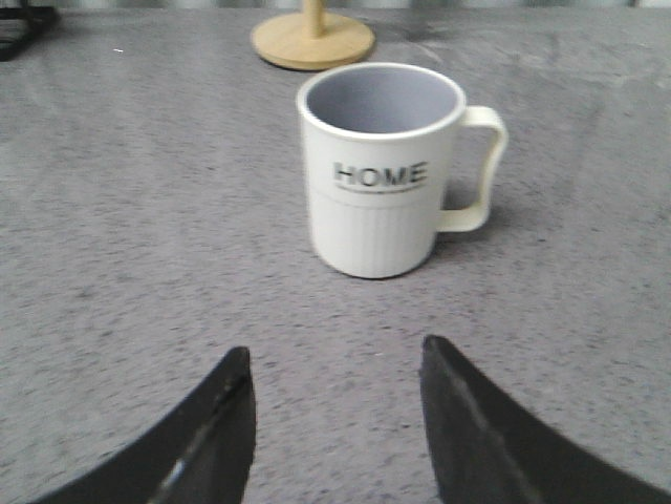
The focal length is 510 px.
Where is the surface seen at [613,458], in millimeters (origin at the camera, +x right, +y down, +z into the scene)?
(119, 92, 220)

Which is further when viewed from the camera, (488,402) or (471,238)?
(471,238)

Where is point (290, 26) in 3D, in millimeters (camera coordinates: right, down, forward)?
(-45, -230, 561)

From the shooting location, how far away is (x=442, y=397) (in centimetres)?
9.5

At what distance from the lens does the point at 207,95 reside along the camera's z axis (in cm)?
47.7

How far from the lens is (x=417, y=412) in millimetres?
236

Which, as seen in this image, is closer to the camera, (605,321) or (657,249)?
(605,321)

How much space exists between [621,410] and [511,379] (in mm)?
48

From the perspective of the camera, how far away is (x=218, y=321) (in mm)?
277

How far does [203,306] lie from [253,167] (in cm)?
13.7

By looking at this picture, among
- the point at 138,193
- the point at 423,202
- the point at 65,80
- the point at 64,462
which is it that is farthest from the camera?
the point at 65,80

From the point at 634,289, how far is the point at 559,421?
104 millimetres

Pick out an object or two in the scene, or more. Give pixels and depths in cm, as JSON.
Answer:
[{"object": "cup", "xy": [382, 168], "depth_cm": 24.3}]

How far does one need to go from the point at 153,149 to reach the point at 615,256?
0.334m

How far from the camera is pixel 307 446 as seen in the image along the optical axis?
225 mm

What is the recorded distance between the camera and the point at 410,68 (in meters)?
0.286

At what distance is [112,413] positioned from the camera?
0.239 m

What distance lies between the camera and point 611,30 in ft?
1.875
